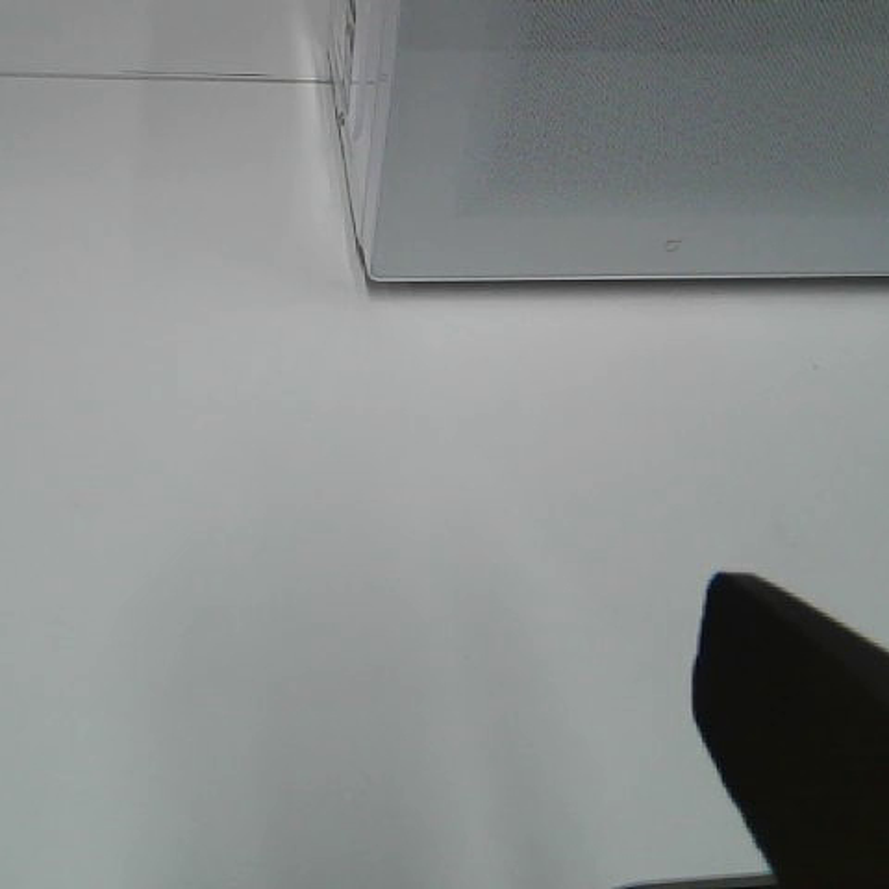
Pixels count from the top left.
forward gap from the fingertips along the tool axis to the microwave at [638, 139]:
391 millimetres
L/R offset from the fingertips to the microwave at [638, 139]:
162 millimetres right
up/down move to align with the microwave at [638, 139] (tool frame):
31 millimetres up
